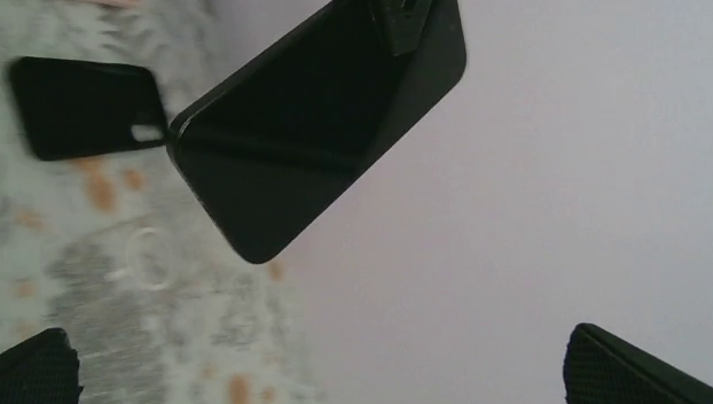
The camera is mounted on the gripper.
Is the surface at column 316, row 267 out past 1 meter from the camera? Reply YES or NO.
NO.

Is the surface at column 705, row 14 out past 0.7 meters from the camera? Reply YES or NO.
NO.

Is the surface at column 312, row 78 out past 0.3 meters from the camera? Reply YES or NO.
NO.

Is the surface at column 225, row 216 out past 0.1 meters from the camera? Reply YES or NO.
YES.

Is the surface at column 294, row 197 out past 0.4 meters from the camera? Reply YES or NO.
NO.

